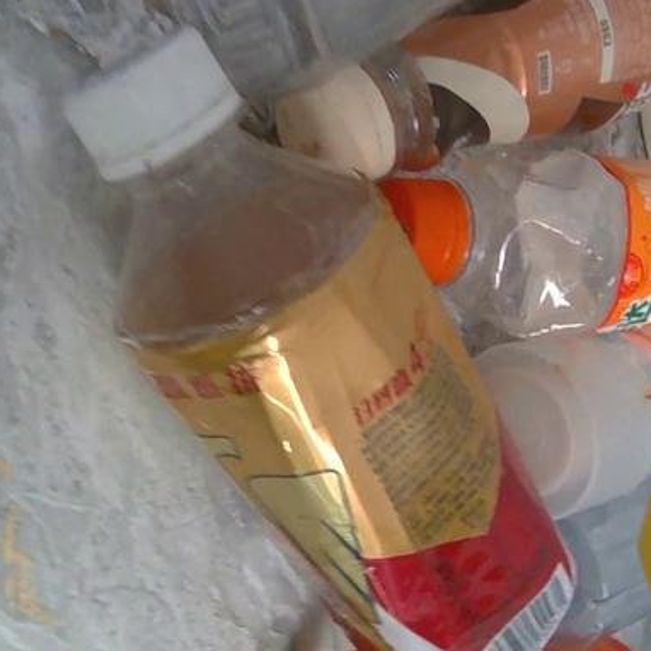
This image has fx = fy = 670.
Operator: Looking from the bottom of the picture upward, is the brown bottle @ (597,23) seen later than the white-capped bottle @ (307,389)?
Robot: Yes.
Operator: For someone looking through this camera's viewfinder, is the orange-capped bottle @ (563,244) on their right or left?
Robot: Right.
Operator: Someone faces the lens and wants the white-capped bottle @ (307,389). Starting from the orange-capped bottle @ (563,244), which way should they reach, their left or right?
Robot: Right.
